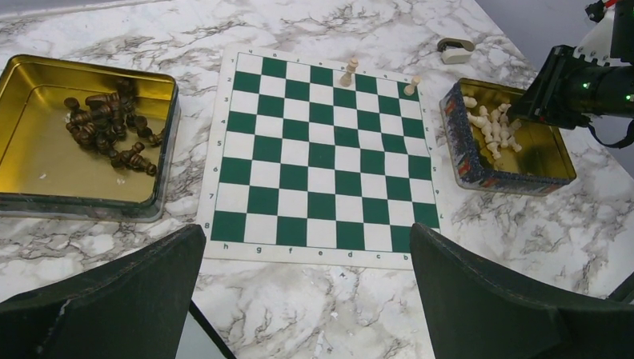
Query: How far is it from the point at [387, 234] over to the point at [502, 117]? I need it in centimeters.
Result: Roughly 31.3 centimeters
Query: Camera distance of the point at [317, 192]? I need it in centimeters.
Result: Roughly 45.2 centimeters
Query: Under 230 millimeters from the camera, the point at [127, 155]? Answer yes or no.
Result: No
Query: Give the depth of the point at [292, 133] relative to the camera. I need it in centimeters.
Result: Roughly 48.5 centimeters
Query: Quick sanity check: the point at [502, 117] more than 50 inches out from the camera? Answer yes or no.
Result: No
